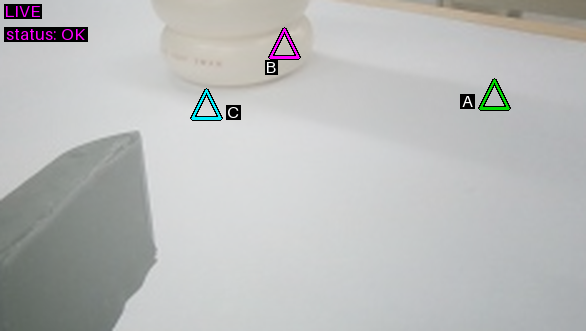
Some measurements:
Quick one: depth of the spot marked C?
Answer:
The camera is 33.6 cm from the spot marked C.
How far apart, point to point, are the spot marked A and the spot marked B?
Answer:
It's about 13.6 cm.
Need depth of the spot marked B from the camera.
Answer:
I'd estimate 34.5 cm.
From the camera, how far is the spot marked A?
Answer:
Around 32.1 cm.
